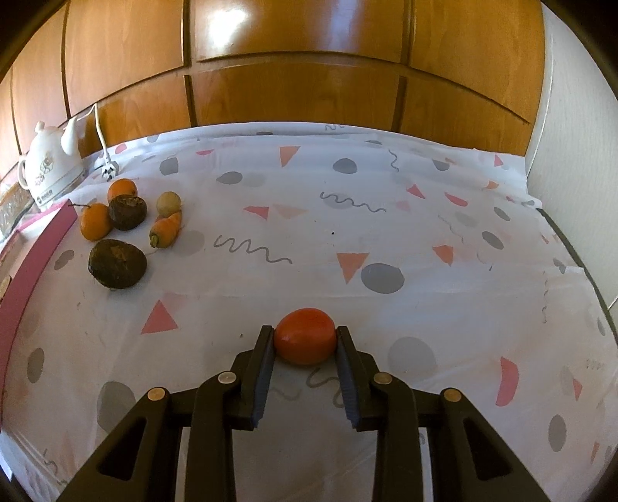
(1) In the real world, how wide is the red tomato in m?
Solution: 0.03
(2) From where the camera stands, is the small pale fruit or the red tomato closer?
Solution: red tomato
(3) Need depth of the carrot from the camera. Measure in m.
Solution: 0.17
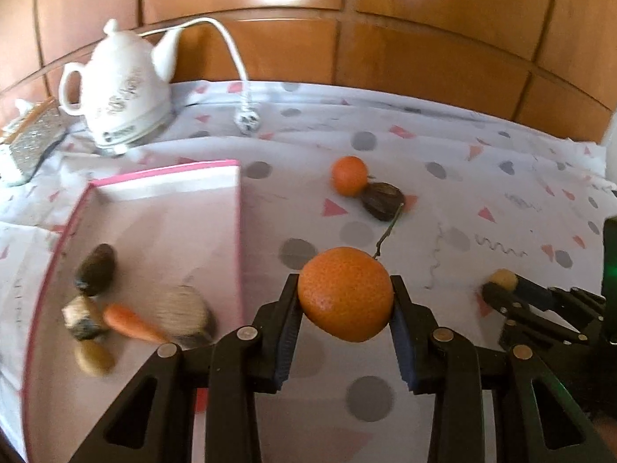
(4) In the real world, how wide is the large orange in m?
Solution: 0.04
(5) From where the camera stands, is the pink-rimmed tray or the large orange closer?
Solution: large orange
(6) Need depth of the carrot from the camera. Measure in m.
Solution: 0.13
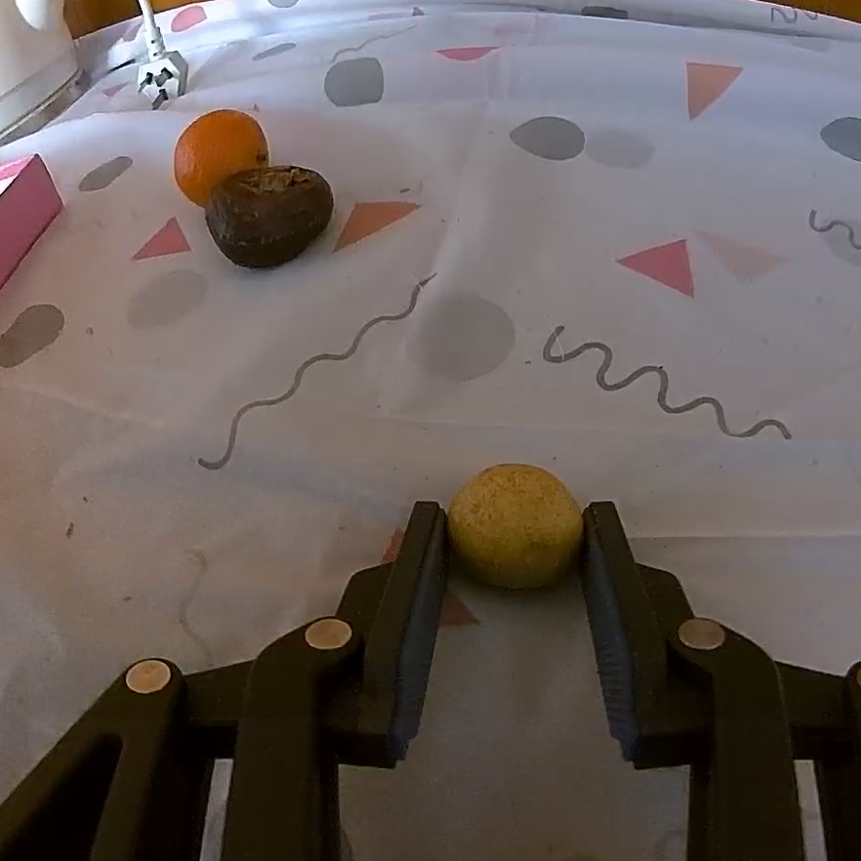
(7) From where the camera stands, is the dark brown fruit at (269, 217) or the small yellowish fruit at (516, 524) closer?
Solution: small yellowish fruit
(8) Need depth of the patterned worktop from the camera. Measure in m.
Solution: 0.17
